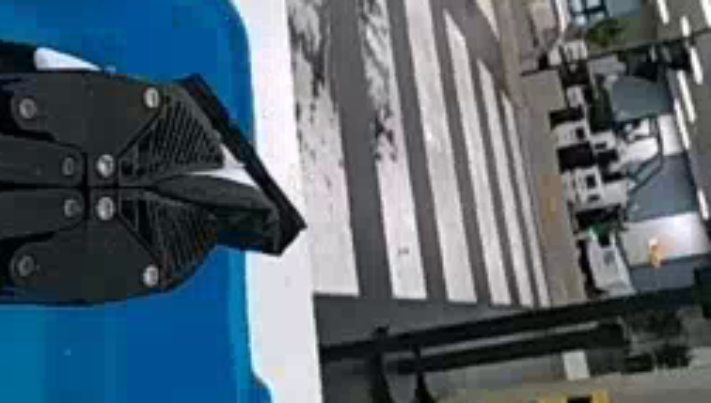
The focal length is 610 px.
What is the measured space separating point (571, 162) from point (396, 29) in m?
5.08

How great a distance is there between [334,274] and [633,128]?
22.199ft

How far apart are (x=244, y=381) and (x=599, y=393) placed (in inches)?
81.88

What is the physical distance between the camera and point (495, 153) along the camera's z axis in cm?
517.9

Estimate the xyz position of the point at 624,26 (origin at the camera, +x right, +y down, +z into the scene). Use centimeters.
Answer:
(346.0, -225.0, 747.5)

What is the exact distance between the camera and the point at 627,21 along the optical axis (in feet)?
24.46

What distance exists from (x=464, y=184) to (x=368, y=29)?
1417mm

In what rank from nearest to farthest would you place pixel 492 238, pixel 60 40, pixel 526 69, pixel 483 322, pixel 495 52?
pixel 60 40 < pixel 483 322 < pixel 492 238 < pixel 495 52 < pixel 526 69

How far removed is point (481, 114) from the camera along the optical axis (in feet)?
16.18

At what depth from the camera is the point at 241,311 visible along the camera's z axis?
12.11 inches

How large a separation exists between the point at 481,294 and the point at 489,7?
3.92 m

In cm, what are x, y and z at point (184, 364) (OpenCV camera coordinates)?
(-7.9, 7.7, 29.9)

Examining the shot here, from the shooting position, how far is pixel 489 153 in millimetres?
4925

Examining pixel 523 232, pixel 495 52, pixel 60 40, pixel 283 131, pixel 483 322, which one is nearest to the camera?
pixel 60 40

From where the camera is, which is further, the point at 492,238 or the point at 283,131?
the point at 492,238

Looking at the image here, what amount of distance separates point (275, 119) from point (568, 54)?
7.36m

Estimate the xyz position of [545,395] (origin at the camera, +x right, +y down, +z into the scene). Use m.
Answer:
(0.687, 0.700, 2.160)

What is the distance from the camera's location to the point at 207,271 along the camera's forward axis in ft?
1.01

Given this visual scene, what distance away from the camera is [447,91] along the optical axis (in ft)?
13.49

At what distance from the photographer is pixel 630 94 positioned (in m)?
7.60

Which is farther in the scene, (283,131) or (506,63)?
(506,63)

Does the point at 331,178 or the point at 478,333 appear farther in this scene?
the point at 331,178

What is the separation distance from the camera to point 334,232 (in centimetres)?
223.2
